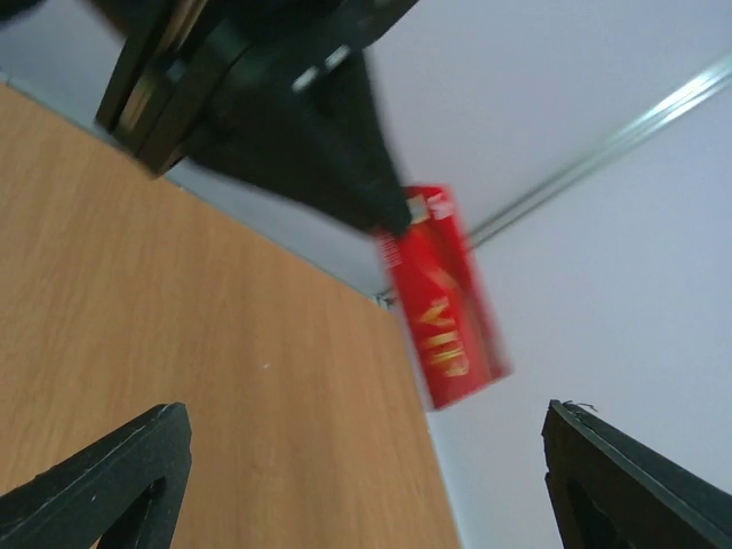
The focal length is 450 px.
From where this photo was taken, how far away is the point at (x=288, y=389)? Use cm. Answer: 48.4 centimetres.
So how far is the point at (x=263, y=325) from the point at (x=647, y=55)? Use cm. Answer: 61.4 centimetres.
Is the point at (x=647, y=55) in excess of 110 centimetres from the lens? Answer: No.
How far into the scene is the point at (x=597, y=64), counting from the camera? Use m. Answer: 0.595 metres.
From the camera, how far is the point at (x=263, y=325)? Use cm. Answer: 51.1 centimetres.
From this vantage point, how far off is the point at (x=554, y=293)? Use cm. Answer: 66.0 centimetres.
